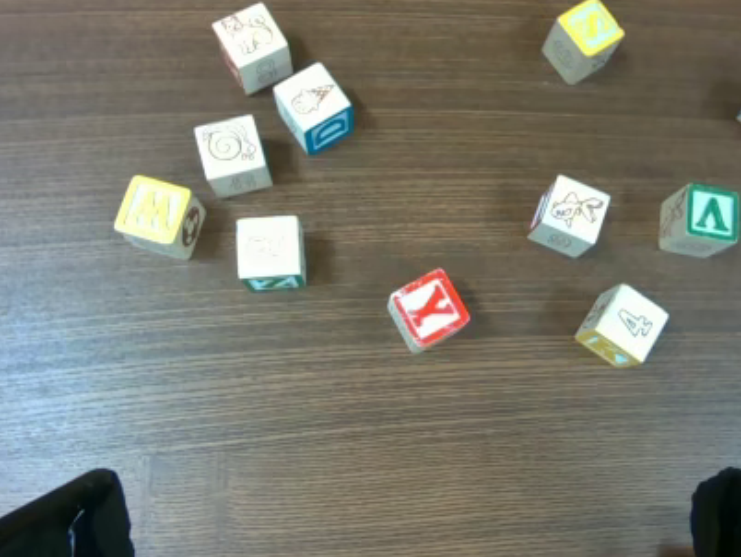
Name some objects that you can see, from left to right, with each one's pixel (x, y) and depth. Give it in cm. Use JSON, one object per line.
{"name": "wooden letter block", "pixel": [157, 216], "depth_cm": 28.9}
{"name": "wooden letter block", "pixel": [231, 154], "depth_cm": 30.0}
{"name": "wooden letter block", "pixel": [255, 50], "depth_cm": 31.4}
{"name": "wooden letter block", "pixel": [271, 255], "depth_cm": 29.0}
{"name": "wooden letter block", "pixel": [312, 104], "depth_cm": 31.0}
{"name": "wooden letter block", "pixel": [428, 310], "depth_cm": 29.1}
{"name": "wooden letter block", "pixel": [568, 220], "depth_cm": 30.9}
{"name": "wooden letter block", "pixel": [622, 327], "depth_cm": 29.9}
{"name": "wooden letter block", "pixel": [697, 220], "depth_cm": 31.7}

